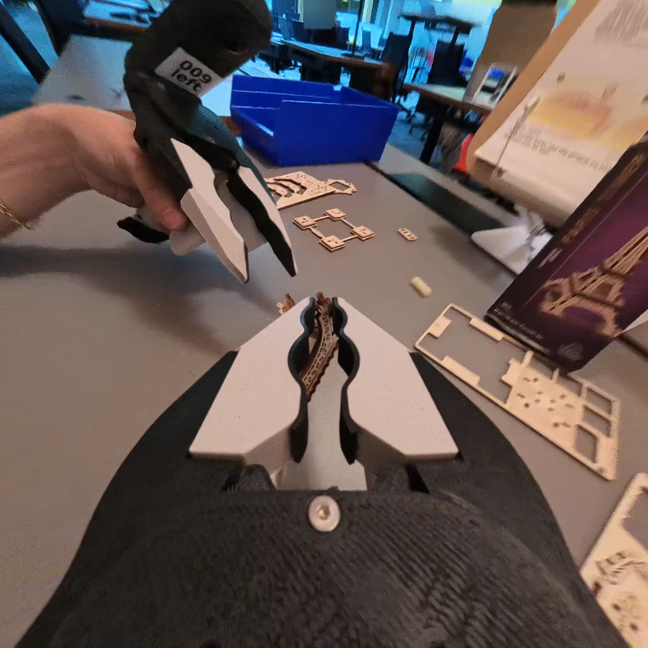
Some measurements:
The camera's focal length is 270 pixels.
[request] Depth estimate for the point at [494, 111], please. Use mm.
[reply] about 344 mm
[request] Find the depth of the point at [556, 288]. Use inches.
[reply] about 10.3 in
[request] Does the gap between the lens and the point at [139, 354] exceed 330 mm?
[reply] no
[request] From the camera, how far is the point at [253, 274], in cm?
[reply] about 29.2 cm
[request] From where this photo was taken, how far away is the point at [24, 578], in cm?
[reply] about 12.3 cm
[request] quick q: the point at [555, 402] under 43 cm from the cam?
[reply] yes
